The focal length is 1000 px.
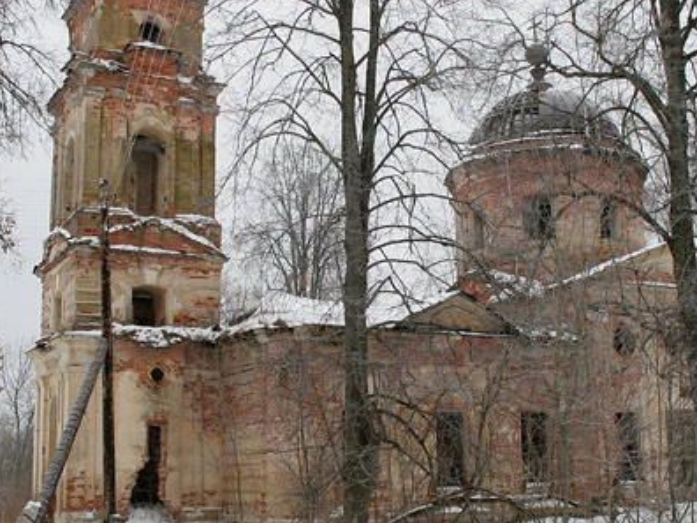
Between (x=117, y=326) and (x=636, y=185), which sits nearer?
(x=636, y=185)

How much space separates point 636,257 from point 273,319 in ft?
29.6

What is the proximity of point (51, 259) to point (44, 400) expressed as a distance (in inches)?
137

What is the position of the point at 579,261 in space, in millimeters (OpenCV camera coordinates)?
(3527, -2, 15291)

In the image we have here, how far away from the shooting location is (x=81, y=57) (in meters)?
24.6

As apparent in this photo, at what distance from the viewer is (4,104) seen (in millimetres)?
13043

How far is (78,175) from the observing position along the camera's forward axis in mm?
24599

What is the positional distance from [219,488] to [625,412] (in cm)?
1325

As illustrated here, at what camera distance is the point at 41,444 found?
2459 centimetres

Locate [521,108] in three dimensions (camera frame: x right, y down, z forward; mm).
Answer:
(3112, -2751, 17930)

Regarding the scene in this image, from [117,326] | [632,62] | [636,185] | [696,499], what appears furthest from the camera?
[117,326]

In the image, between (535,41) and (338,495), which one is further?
(338,495)

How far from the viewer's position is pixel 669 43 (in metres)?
16.6

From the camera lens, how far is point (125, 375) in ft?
75.9

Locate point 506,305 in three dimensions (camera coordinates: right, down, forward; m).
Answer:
(2.62, 0.73, 16.69)

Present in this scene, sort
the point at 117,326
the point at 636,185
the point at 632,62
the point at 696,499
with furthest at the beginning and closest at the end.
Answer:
the point at 117,326
the point at 636,185
the point at 632,62
the point at 696,499

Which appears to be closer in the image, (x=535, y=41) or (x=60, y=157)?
(x=535, y=41)

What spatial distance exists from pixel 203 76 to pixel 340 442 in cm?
1190

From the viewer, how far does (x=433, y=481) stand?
1650 cm

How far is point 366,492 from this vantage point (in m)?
16.4

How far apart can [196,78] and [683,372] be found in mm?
16754

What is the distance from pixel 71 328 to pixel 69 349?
490 millimetres

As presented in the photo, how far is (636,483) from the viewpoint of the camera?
12.1 metres
